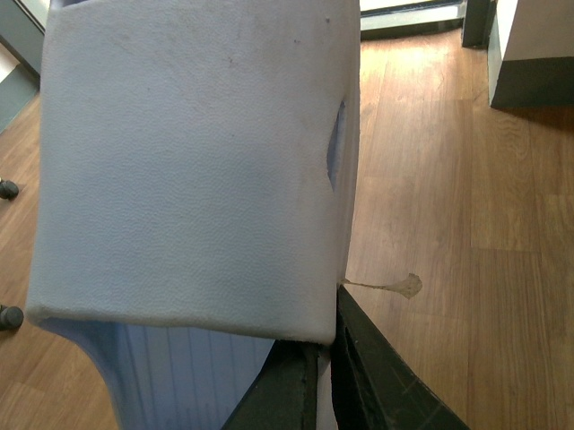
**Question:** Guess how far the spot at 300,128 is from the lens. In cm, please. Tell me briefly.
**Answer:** The range from the camera to the spot at 300,128 is 7.2 cm.

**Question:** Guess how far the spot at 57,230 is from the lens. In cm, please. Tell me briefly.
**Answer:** The range from the camera to the spot at 57,230 is 6.9 cm.

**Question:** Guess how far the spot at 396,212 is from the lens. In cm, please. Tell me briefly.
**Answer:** The range from the camera to the spot at 396,212 is 64.4 cm.

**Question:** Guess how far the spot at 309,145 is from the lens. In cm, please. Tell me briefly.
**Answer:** The range from the camera to the spot at 309,145 is 7.3 cm.

